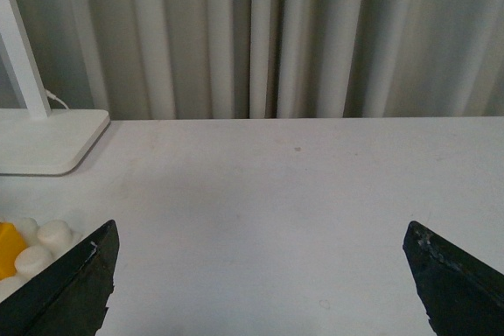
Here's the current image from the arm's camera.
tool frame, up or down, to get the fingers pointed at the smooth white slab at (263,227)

Down.

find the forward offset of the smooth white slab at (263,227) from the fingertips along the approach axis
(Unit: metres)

0.180 m.

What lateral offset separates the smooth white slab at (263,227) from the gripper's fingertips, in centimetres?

2.8 cm right.

